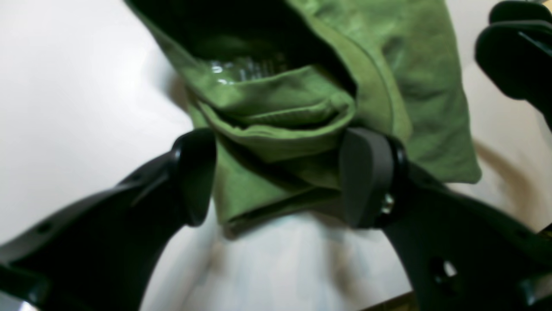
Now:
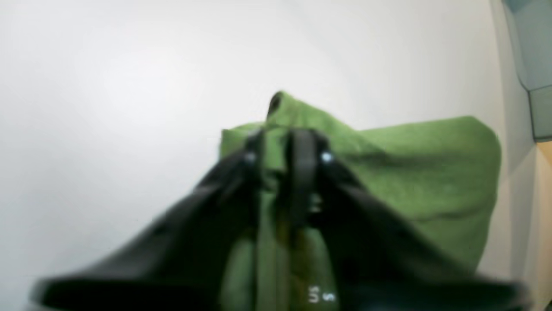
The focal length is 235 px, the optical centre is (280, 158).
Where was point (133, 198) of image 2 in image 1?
[132, 29]
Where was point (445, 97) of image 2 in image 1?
out of view
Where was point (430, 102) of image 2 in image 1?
out of view
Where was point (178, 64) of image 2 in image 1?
out of view
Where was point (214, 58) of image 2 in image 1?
out of view
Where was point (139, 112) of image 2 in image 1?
out of view
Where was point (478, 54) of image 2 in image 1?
out of view
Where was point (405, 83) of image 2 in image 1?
out of view
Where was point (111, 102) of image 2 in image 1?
out of view
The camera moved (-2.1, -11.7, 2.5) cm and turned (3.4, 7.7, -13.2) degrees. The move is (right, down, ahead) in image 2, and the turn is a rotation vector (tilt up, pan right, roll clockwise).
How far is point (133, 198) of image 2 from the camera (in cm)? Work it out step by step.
Match in image 1: (132, 29)
Lens distortion: small
With the camera's turn undone = (132, 29) rotated by (-3.4, -7.7, 13.2) degrees = (126, 1)
Shift in y = 1 - 198 = -197 px
Pixels from centre = 1 - 158 = -157 px
Depth = (focal length * move down - pixels from centre * move ahead) / shift = (235 * (-11.7) - (-157) * 2.5) / (-197) = (-2749.5 - (-392.5)) / (-197) = -2357 / (-197) = 12.0 cm
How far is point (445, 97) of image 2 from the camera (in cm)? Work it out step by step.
Match in image 1: out of view, so can't triangulate
Estimated depth ~ 27.5 cm
